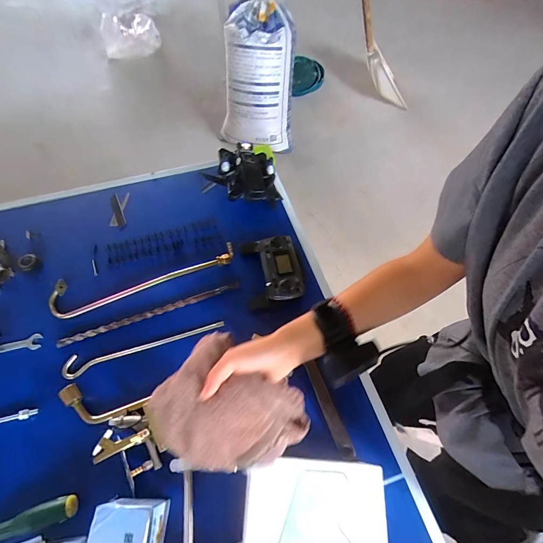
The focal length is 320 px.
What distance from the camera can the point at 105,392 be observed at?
562 mm

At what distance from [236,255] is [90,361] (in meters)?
0.330

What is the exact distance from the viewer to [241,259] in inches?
26.03

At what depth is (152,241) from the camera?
70.0 centimetres

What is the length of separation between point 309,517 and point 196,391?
8.89 inches

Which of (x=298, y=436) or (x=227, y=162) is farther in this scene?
(x=227, y=162)

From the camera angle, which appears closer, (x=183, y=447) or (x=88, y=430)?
(x=183, y=447)

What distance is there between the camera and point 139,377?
0.574 meters

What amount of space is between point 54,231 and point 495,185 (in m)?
0.805

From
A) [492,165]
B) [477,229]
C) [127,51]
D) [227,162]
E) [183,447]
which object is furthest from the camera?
[127,51]

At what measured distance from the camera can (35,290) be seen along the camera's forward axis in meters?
0.612

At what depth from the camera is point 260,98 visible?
1.585 meters

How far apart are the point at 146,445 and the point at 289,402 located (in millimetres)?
275

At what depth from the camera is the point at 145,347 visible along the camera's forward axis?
23.05 inches

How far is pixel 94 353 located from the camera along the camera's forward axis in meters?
0.577

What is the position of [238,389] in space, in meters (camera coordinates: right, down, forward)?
(-0.038, 0.134, 0.364)

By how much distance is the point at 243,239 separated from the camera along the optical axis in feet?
2.304

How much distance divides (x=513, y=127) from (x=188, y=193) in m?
0.616

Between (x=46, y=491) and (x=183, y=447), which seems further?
(x=46, y=491)

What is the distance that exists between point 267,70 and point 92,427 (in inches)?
61.21

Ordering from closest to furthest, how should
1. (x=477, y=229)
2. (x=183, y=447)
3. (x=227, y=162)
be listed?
1. (x=477, y=229)
2. (x=183, y=447)
3. (x=227, y=162)

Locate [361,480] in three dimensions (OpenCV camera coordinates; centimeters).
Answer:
(12.1, 28.1, 43.0)

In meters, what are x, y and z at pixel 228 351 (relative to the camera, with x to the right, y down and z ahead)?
(-0.050, 0.094, 0.374)
